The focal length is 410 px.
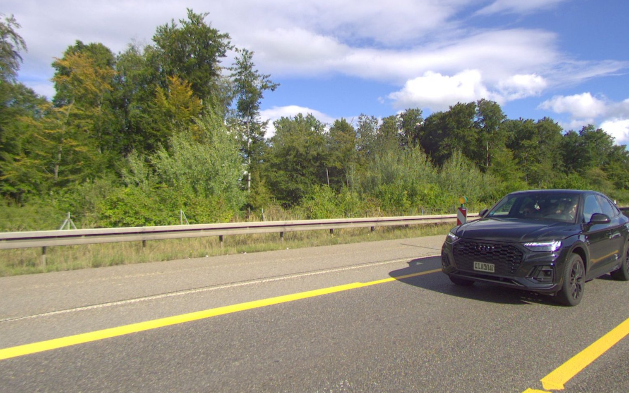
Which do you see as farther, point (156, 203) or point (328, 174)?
point (328, 174)

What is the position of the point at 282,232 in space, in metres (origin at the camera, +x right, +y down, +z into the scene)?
(-0.97, 1.04, 12.37)

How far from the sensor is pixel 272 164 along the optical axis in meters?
53.5

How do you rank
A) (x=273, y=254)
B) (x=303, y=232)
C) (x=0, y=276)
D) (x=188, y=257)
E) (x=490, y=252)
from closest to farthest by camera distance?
(x=490, y=252), (x=0, y=276), (x=188, y=257), (x=273, y=254), (x=303, y=232)

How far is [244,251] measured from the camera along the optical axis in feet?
34.9

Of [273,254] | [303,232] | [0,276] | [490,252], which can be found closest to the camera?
[490,252]

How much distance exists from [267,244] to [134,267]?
390cm

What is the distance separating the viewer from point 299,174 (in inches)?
2079

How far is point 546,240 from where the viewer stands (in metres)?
5.67

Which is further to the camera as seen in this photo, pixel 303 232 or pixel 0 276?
pixel 303 232

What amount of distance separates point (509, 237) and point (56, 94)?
69.7 m

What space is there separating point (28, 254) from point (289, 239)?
655cm

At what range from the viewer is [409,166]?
42.2 m

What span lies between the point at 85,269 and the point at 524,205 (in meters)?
8.69

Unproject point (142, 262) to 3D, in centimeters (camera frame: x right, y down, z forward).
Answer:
(-365, 135, 877)

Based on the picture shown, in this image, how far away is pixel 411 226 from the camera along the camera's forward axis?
1666cm

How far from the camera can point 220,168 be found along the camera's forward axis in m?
29.4

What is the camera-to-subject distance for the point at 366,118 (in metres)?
71.0

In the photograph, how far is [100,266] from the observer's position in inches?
326

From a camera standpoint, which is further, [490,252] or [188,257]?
[188,257]

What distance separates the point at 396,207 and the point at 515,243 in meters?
25.5

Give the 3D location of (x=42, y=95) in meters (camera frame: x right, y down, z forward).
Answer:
(-38.88, -13.84, 58.87)

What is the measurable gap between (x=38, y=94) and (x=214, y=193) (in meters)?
49.4
